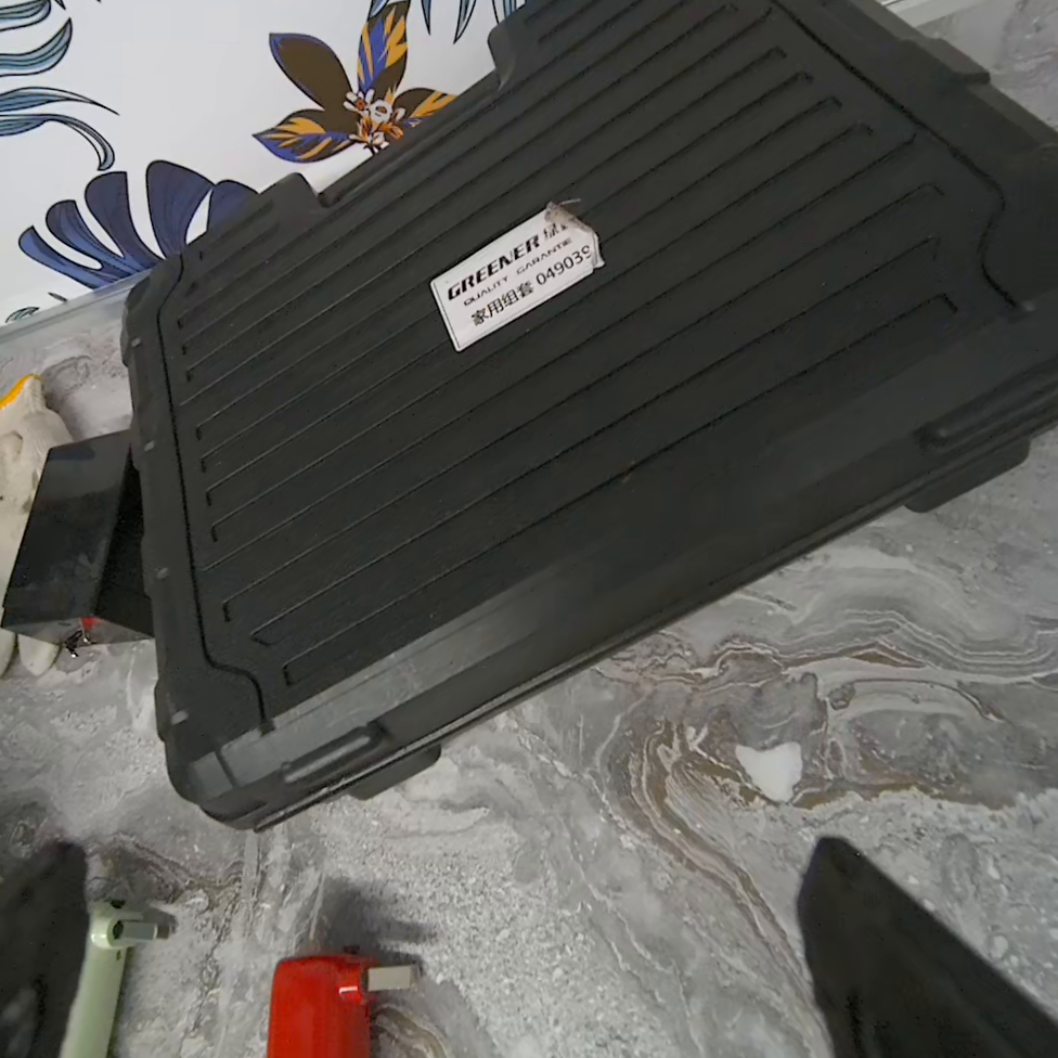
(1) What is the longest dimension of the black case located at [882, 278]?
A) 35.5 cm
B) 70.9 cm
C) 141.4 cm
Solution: A
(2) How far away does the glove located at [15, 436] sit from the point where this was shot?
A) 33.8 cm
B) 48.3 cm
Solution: B
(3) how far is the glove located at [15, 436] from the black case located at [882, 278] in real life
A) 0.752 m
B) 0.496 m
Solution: B
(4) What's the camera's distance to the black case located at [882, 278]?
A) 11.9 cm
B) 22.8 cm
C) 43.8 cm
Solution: B
